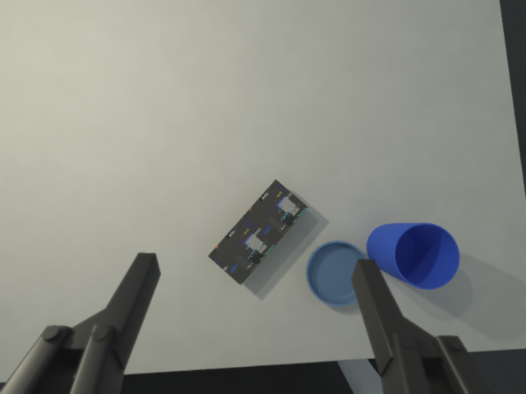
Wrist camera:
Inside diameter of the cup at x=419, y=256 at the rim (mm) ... 83
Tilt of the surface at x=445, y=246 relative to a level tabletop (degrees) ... 90
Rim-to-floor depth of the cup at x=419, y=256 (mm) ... 106
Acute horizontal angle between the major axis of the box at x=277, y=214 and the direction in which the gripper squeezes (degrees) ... 50
